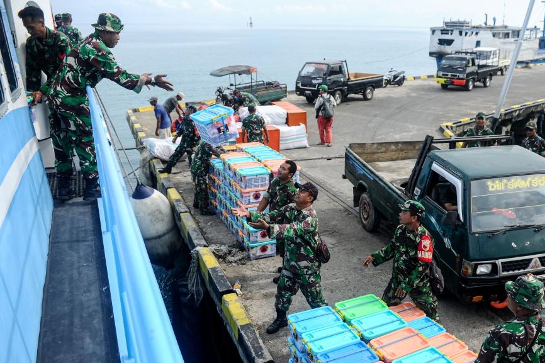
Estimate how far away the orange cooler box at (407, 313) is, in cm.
493.8
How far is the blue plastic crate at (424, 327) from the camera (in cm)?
462.1
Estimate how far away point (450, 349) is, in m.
4.30
